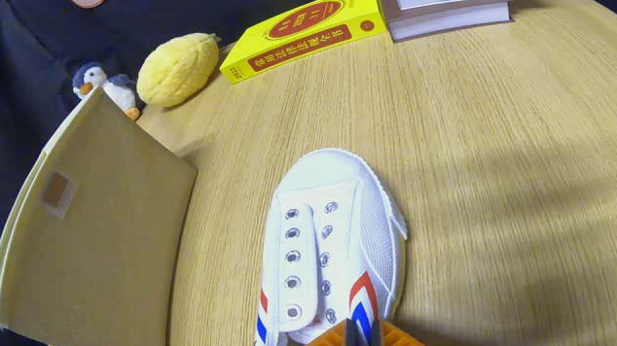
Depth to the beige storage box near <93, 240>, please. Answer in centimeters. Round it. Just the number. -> 22
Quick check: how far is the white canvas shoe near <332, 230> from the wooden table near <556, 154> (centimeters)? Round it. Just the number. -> 17
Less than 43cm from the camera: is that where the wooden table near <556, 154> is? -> yep
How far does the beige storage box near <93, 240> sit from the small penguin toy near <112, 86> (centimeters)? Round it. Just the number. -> 60
